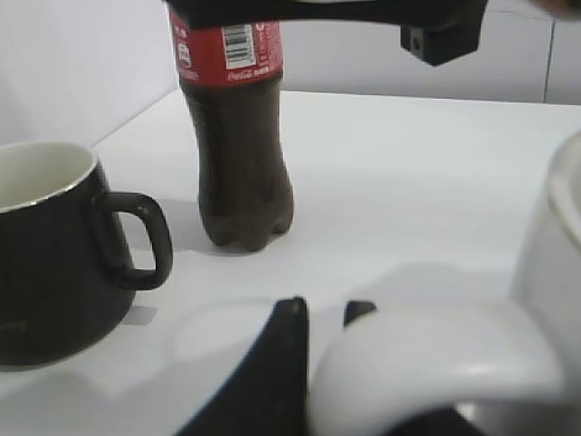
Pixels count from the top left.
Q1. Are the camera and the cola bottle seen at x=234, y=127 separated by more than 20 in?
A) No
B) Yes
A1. A) No

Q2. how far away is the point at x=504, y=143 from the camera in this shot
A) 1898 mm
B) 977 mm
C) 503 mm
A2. C) 503 mm

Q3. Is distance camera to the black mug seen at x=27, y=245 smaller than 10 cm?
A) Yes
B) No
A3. B) No

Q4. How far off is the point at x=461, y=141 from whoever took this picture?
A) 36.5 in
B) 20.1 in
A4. B) 20.1 in

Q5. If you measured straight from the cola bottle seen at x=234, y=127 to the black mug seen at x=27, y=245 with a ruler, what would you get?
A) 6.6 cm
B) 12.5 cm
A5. B) 12.5 cm

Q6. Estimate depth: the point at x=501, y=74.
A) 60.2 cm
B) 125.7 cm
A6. A) 60.2 cm

